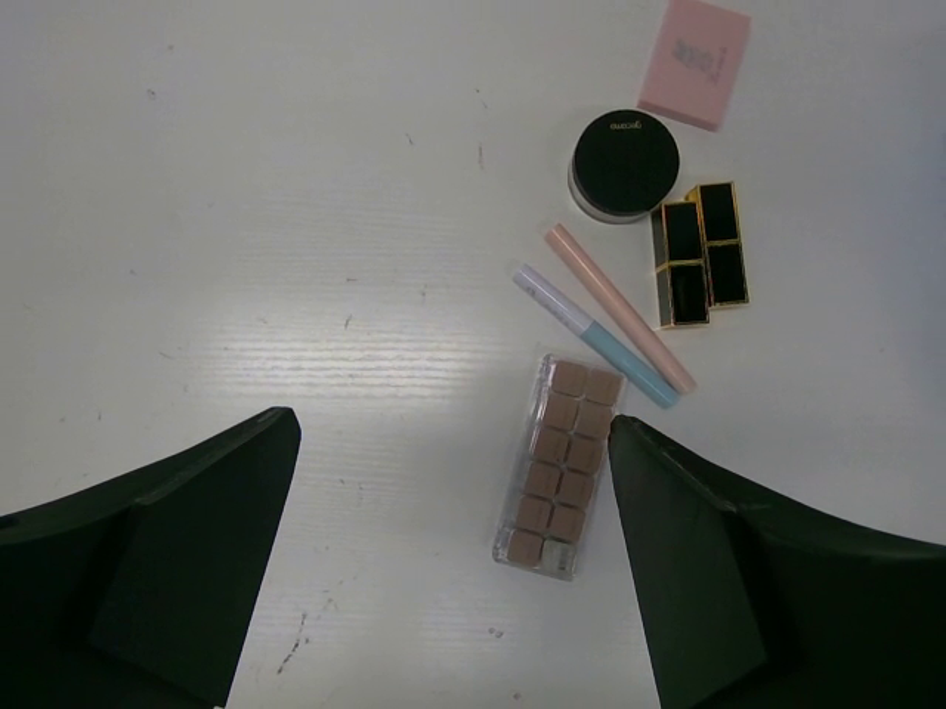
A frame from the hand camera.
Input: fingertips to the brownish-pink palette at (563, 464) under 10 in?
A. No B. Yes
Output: B.
